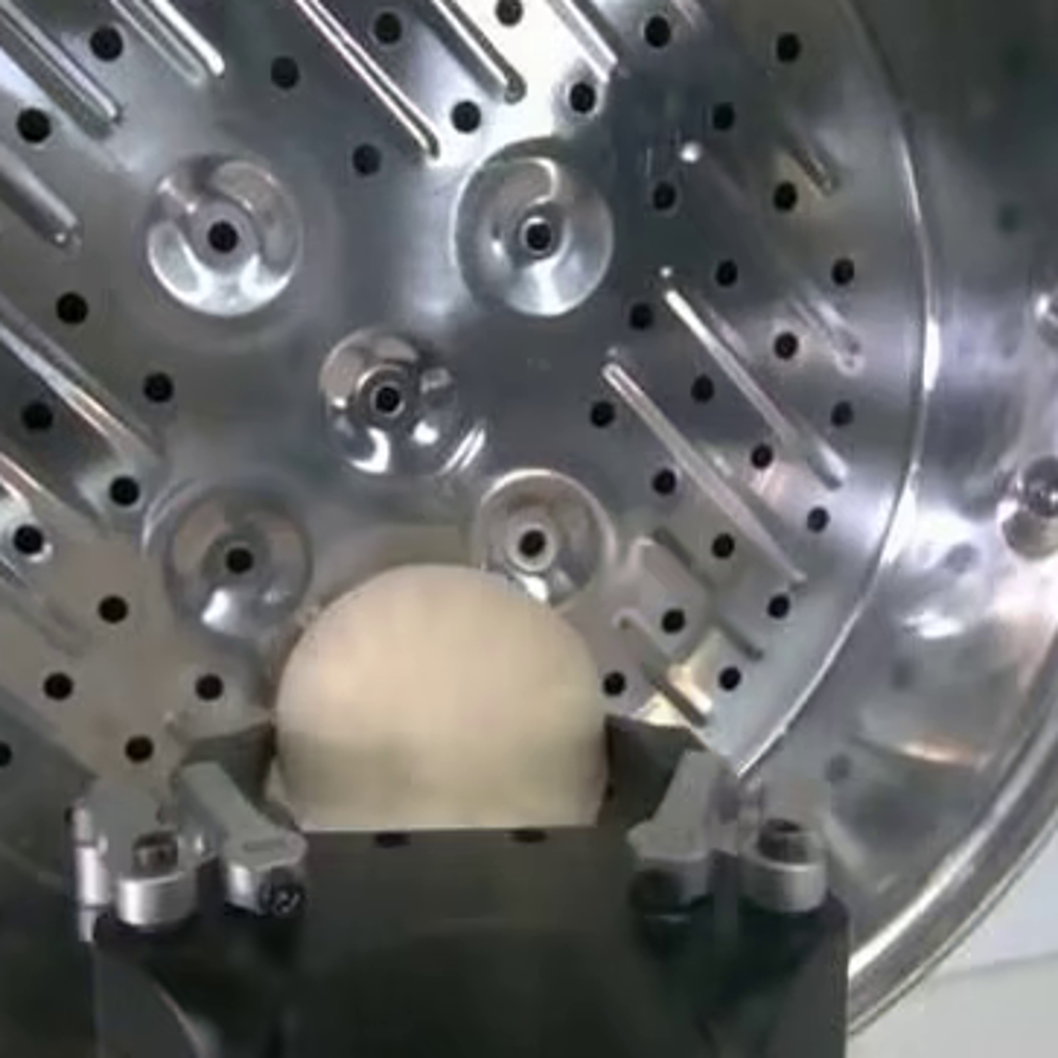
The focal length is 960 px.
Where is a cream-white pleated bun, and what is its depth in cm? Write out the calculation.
Pixel: (441, 712)
Edges: (278, 698), (598, 698)
Apparent size = 598 - 278 = 320 px
Real size ≈ 7.8 cm
Distance = focal length × real size / apparent size = 960 × 7.8 / 320 = 23.4 cm
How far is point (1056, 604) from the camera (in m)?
0.201
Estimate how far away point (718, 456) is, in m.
0.243
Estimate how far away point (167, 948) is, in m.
0.136
